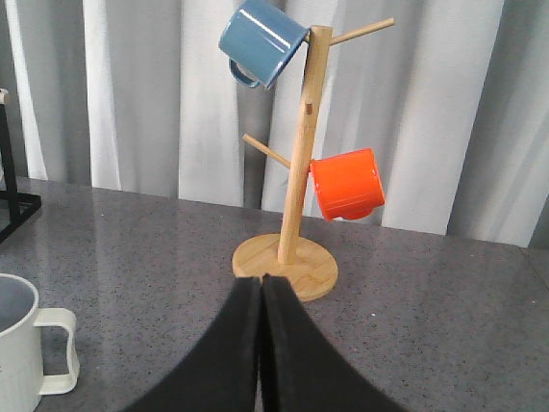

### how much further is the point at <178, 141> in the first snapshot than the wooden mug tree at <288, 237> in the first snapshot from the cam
about 14.2 centimetres

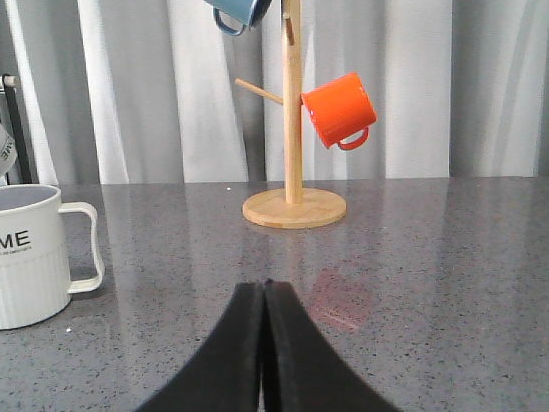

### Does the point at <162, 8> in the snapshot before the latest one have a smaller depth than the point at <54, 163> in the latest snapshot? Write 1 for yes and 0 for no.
1

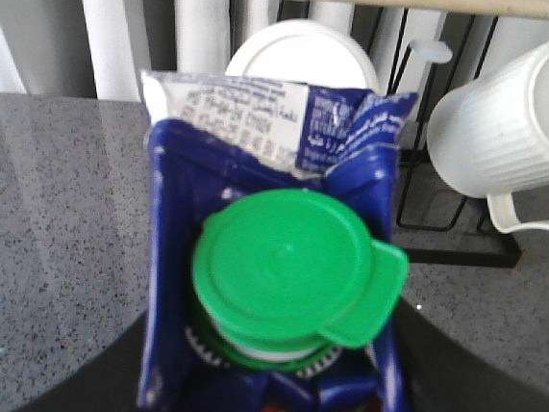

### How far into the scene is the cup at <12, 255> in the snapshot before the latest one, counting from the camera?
about 36.1 centimetres

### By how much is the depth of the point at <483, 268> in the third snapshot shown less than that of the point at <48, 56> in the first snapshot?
29.9 centimetres

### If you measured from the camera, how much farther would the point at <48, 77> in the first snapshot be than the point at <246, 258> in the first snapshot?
about 8.9 centimetres

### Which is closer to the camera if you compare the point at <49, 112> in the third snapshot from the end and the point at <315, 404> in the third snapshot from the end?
the point at <315, 404> in the third snapshot from the end

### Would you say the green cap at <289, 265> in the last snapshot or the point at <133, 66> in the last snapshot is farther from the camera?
the point at <133, 66> in the last snapshot

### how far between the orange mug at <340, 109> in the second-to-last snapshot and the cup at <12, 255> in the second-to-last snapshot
about 35.9 centimetres

